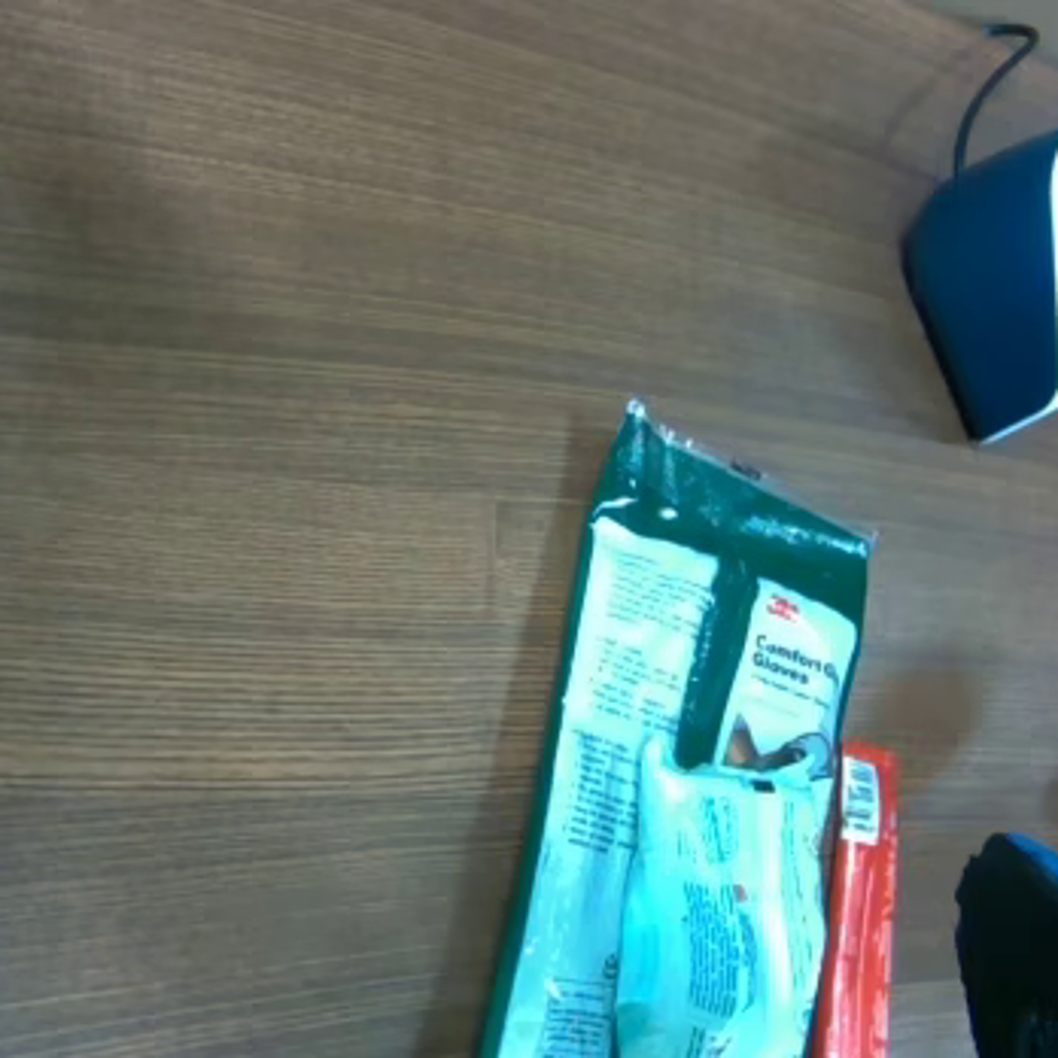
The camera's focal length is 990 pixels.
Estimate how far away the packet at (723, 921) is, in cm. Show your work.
Actual size ≈ 6.7 cm
Edges: (624, 913), (821, 930)
Apparent size = √((821 − 624)² + (930 − 913)²) = 198 px
Depth = focal length × actual size / apparent size = 990 × 6.7 / 198 = 33.5 cm
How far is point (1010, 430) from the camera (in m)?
0.440
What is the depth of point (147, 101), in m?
0.322
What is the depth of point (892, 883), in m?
0.388
